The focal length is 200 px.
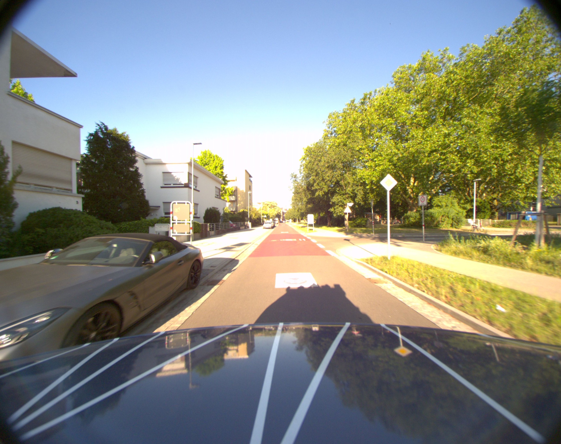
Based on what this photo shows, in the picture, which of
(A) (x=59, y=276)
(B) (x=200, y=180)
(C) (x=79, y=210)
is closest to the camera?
(A) (x=59, y=276)

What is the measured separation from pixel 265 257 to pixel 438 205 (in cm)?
2631

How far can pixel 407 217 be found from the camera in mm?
25813

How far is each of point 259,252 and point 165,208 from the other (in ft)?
50.9

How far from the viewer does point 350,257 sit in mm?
8020

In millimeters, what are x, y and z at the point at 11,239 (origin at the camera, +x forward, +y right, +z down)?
(5915, -8108, 458)

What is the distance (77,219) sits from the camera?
7637 millimetres

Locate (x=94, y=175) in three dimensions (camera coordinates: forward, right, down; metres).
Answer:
(12.62, -12.02, -3.14)

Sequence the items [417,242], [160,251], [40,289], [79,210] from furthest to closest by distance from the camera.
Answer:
[417,242]
[79,210]
[160,251]
[40,289]

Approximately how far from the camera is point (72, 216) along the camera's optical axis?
7684 mm

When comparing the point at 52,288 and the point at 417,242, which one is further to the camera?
the point at 417,242

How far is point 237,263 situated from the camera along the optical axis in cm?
812

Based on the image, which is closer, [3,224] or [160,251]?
[160,251]

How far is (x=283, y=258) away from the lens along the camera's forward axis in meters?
8.81

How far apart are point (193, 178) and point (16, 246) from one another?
54.3 ft

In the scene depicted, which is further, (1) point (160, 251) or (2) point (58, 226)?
(2) point (58, 226)

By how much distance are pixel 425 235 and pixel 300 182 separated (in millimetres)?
16160

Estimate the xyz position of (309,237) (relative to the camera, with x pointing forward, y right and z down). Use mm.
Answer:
(15877, 2217, 1094)

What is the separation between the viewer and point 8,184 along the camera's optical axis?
5.83 meters

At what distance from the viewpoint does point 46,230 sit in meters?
6.97

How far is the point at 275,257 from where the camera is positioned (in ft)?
29.5

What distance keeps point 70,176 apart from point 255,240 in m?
11.1

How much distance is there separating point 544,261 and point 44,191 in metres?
17.5
